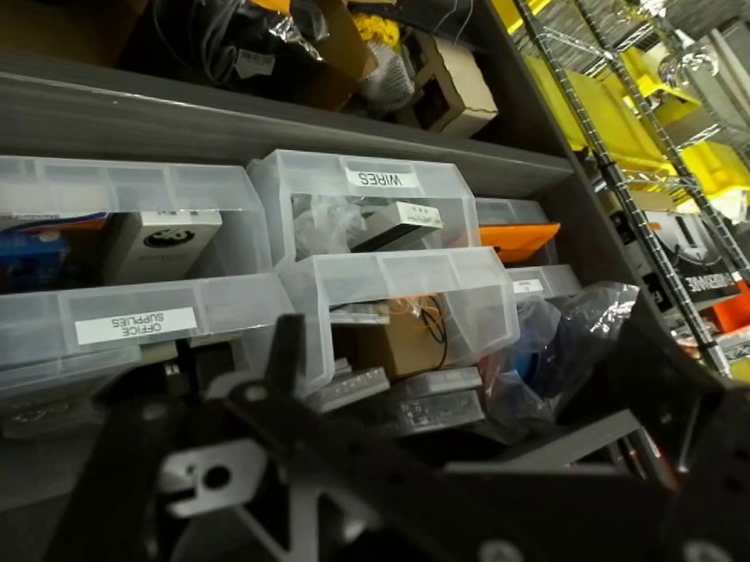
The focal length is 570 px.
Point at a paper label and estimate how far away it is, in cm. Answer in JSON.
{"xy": [141, 325], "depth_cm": 45.2}
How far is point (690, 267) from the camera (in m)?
1.15
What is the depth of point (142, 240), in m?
0.57
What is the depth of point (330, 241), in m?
0.58
